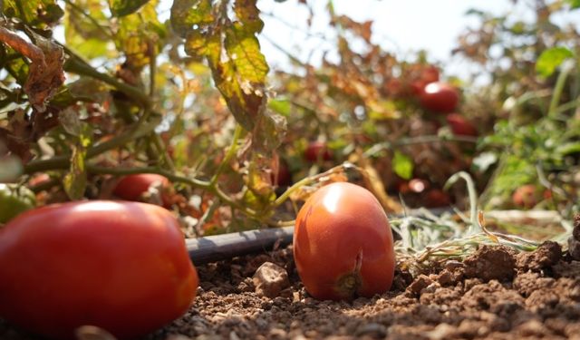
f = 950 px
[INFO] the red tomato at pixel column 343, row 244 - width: 2.1 inches
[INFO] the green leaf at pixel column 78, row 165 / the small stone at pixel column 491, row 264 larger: the green leaf
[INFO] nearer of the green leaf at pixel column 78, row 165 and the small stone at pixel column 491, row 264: the small stone
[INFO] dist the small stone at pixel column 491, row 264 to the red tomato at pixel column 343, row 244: 3.0 inches
